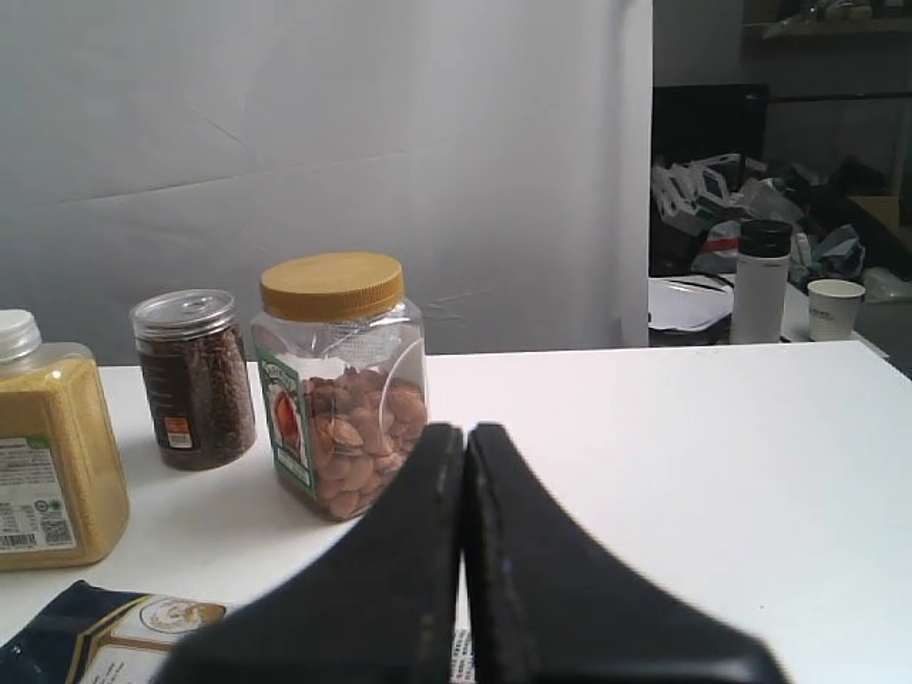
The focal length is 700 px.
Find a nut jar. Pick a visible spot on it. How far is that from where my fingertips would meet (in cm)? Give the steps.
Where the fingertips would meet: at (464, 510), depth ≈ 12.0 cm
Nut jar: at (337, 328), depth ≈ 44.2 cm
Ahead = object depth - fingertip depth = 44.2 - 12.0 = 32.2 cm
Right of the fingertips ≈ -7.6 cm
Down from the fingertips ≈ -2.4 cm
Total distance = sqrt(ahead^2 + right^2 + down^2) = sqrt(32.2^2 + (-7.6)^2 + (-2.4)^2) = 33.2 cm
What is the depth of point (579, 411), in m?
0.602
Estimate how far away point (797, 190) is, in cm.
337.0
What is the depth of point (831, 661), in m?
0.354
